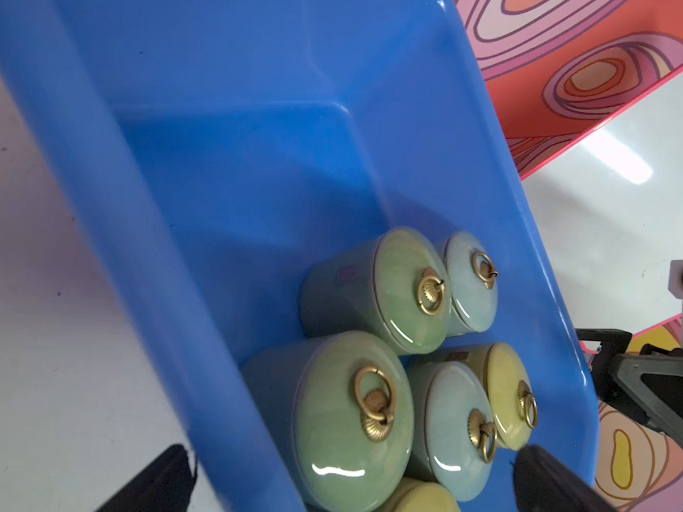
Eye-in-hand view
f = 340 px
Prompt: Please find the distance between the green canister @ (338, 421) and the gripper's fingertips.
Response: ~5.1 centimetres

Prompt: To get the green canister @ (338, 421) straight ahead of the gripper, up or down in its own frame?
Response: down

